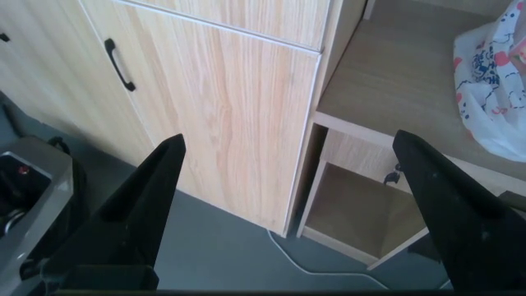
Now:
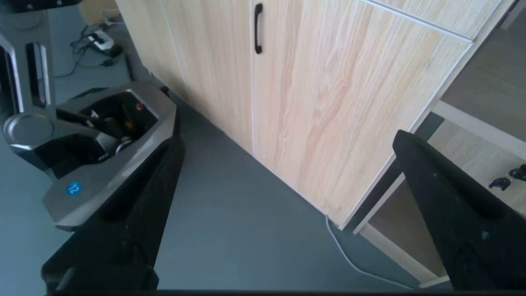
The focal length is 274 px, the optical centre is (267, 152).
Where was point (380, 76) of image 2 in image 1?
[254, 96]
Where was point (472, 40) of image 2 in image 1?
[320, 52]
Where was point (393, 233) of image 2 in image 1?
[331, 228]
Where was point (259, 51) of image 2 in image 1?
[131, 88]
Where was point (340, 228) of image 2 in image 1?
[283, 236]
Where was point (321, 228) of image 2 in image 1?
[266, 242]
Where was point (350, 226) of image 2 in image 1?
[291, 232]
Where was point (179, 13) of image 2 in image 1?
[34, 57]
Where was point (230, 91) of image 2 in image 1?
[125, 130]
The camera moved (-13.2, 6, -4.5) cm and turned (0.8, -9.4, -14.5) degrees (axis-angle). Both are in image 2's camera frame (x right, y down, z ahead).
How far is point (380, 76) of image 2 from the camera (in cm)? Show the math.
In image 1: (254, 96)
Lens distortion: small
Corrected for the turn = (254, 96) rotated by (-0.8, 9.4, 14.5) degrees = (313, 104)
Disparity in x = 313 - 380 = -67 px
Pixels from centre = 313 - 267 = 46 px
Depth = (focal length * move right - pixels from centre * move ahead) / disparity = (274 * (-13.2) - 46 * (-4.5)) / (-67) = (-3616.8 - (-207)) / (-67) = -3409.8 / (-67) = 50.9 cm
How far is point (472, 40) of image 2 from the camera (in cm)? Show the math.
In image 1: (320, 52)
Lens distortion: small
Corrected for the turn = (320, 52) rotated by (-0.8, 9.4, 14.5) degrees = (392, 74)
Disparity in x = 392 - 472 = -80 px
Pixels from centre = 392 - 267 = 125 px
Depth = (focal length * move right - pixels from centre * move ahead) / disparity = (274 * (-13.2) - 125 * (-4.5)) / (-80) = (-3616.8 - (-562.5)) / (-80) = -3054.3 / (-80) = 38.2 cm
